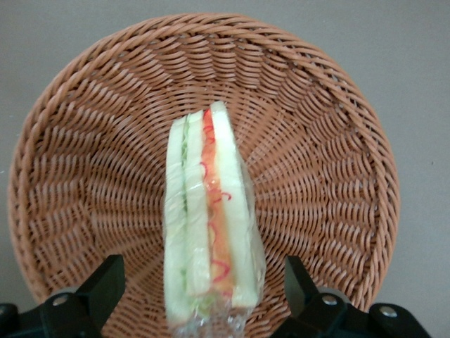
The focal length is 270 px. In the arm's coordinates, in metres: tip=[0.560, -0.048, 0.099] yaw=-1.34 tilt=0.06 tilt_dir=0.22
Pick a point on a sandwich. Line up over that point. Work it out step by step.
Sandwich: at (209, 226)
Going straight down, the gripper lands at: (206, 260)
Offset right in the picture: about 0.003 m
Offset up in the picture: about 0.025 m
Picture right, in the arm's axes = (cos(yaw), sin(yaw)) = (cos(-1.34), sin(-1.34)) = (0.229, -0.973)
Picture up, in the arm's axes = (-sin(yaw), cos(yaw)) = (0.973, 0.229)
Move = offset right * picture right + offset up * picture up = 0.003 * (0.229, -0.973) + 0.025 * (0.973, 0.229) = (0.025, 0.003) m
Target = tip + move = (0.560, -0.048) + (0.025, 0.003) = (0.585, -0.045) m
Distance to move = sqrt(0.025^2 + 0.003^2) = 0.025 m
Lined up before the move (within 0.02 m)? 0.025 >= 0.02, so no
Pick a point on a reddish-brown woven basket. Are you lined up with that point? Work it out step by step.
Reddish-brown woven basket: at (323, 140)
Going straight down, the gripper lands at: (206, 260)
Offset right in the picture: about 0.095 m
Offset up in the picture: about 0.072 m
Picture right, in the arm's axes = (cos(yaw), sin(yaw)) = (cos(-1.34), sin(-1.34)) = (0.229, -0.973)
Picture up, in the arm's axes = (-sin(yaw), cos(yaw)) = (0.973, 0.229)
Move = offset right * picture right + offset up * picture up = 0.095 * (0.229, -0.973) + 0.072 * (0.973, 0.229) = (0.092, -0.076) m
Target = tip + move = (0.560, -0.048) + (0.092, -0.076) = (0.652, -0.124) m
Distance to move = sqrt(0.092^2 + (-0.076)^2) = 0.119 m
Lined up (within 0.02 m)? 0.119 >= 0.02, so no
